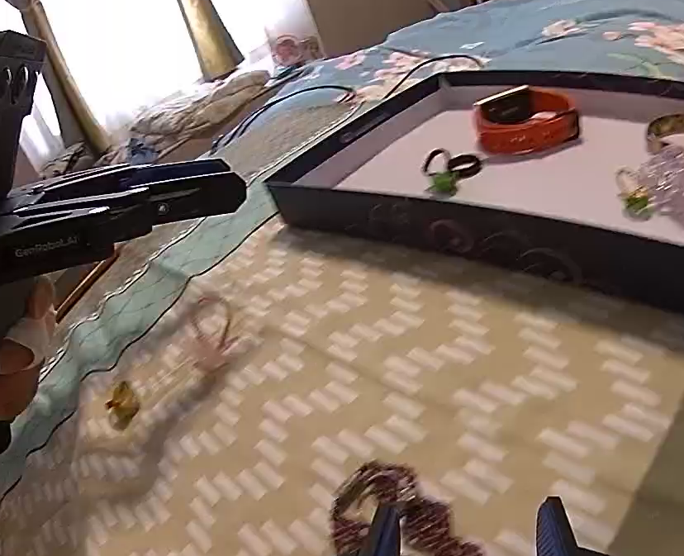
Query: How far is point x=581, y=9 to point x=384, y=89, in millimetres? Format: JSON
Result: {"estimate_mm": 441}
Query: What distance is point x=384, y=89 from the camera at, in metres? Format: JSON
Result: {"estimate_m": 0.92}
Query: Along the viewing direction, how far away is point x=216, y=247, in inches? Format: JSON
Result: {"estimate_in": 14}
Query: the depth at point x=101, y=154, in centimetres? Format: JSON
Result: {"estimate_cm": 220}
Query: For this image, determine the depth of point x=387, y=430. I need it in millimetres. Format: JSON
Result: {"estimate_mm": 166}
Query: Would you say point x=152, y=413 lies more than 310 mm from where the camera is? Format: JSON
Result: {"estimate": false}
